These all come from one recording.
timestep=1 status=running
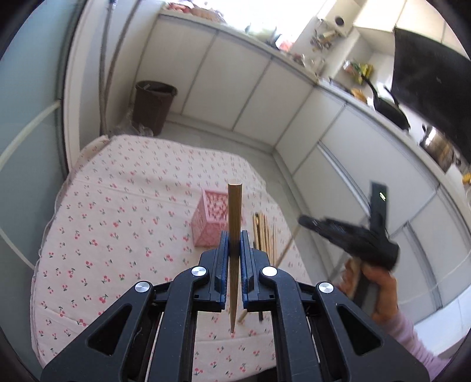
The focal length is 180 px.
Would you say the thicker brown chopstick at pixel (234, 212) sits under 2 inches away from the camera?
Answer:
no
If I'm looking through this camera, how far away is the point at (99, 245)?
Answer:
approximately 10.1 inches
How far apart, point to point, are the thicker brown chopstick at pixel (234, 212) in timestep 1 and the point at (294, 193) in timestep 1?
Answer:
approximately 46.4 inches
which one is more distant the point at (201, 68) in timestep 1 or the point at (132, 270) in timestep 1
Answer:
the point at (201, 68) in timestep 1
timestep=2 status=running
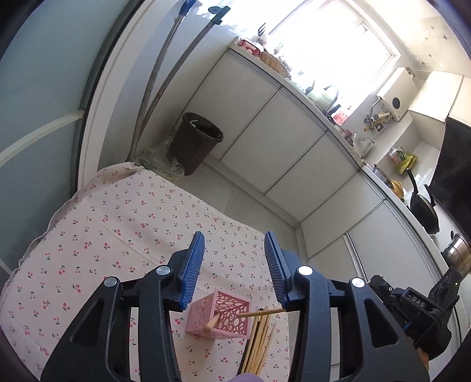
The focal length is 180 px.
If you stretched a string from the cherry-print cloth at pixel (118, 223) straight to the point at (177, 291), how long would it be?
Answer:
approximately 13.5 inches
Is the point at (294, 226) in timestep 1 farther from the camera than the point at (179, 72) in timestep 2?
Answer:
yes
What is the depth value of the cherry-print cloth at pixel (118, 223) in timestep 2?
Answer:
approximately 12.8 inches
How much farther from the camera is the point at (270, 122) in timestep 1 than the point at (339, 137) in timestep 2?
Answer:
12.1 inches
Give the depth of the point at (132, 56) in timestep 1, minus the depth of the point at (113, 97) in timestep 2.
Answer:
16.4 inches
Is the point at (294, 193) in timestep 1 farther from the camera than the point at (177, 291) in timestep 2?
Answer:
yes
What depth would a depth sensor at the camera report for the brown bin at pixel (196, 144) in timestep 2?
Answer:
approximately 34.7 inches
